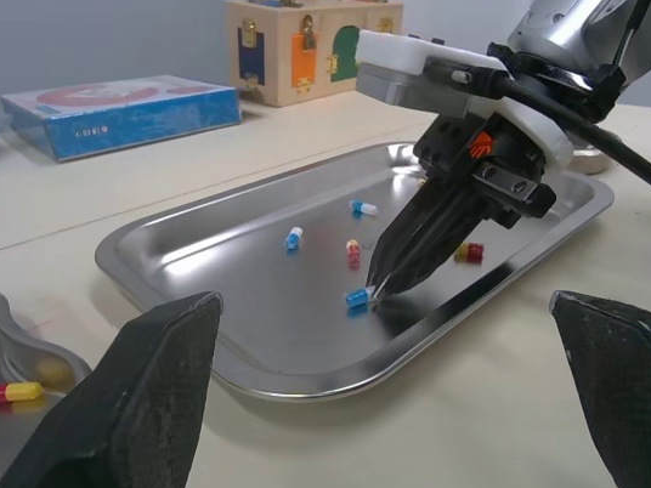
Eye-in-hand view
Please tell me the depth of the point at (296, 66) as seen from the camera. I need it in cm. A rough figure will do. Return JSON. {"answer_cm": 71}
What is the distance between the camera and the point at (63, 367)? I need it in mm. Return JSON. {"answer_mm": 188}
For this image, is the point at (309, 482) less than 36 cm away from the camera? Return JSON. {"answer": true}
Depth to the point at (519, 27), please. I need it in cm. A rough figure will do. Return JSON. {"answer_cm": 23}
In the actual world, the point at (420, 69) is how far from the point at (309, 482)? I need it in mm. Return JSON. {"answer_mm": 152}
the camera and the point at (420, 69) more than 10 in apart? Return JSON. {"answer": false}
